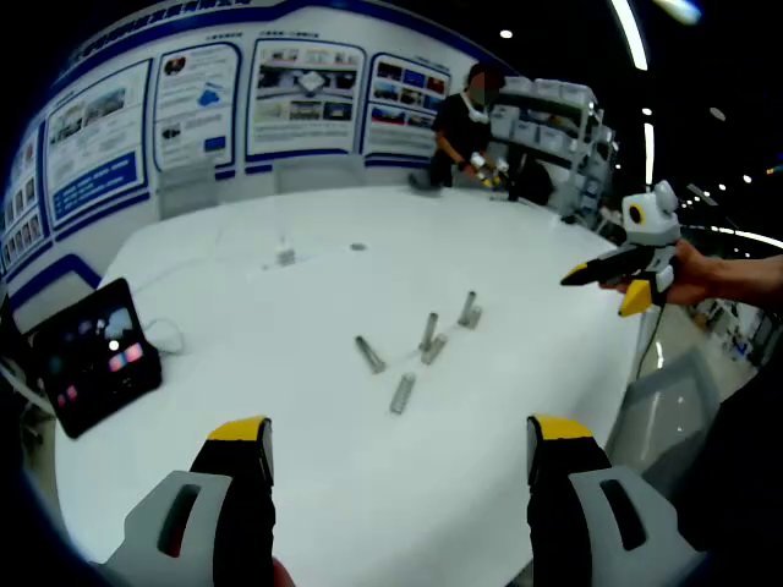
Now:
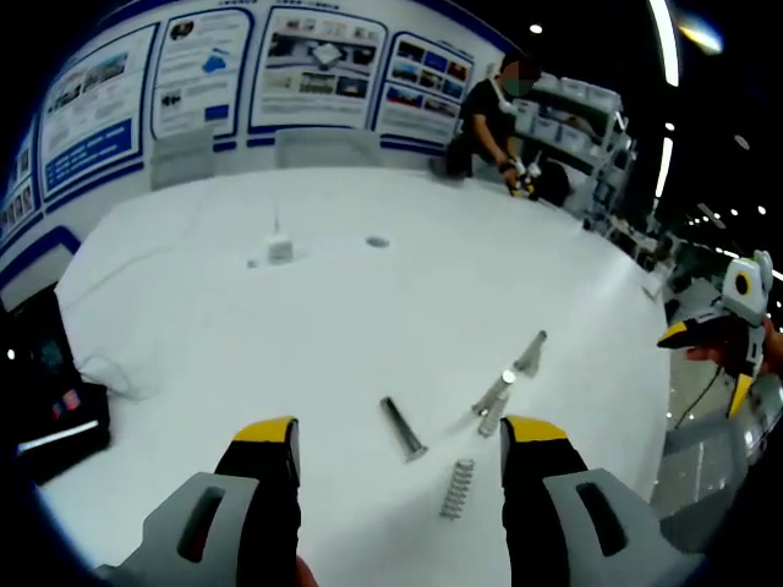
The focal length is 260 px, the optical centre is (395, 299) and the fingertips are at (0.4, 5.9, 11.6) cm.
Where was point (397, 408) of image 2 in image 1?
[366, 342]
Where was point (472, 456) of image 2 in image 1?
[414, 373]
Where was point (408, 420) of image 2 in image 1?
[373, 350]
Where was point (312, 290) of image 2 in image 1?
[310, 281]
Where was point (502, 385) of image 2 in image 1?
[432, 323]
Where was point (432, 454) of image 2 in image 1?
[389, 371]
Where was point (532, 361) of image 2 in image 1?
[472, 318]
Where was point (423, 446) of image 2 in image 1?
[384, 366]
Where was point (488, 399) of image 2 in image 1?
[427, 337]
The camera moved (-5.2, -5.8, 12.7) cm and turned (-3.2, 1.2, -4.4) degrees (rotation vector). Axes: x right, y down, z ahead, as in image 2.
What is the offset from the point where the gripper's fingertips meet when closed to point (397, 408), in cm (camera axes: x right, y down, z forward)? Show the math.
Match in image 1: (366, 342)
Lens distortion: too large to triangulate
Estimated depth ≈ 20.5 cm
Right of the camera ≈ 0.2 cm
Down from the camera ≈ 9.2 cm
Offset = (right, down, depth) - fingertips = (0.2, 9.2, 20.5) - (0.4, 5.9, 11.6) = (-0.2, 3.3, 8.9) cm
Between the fingers? no
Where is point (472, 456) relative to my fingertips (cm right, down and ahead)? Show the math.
Match in image 1: (414, 373)
Lens distortion: too large to triangulate
Estimated depth ≈ 18.8 cm
Right of the camera ≈ 6.7 cm
Down from the camera ≈ 13.6 cm
Offset = (right, down, depth) - fingertips = (6.7, 13.6, 18.8) - (0.4, 5.9, 11.6) = (6.3, 7.7, 7.2) cm
Between the fingers? no
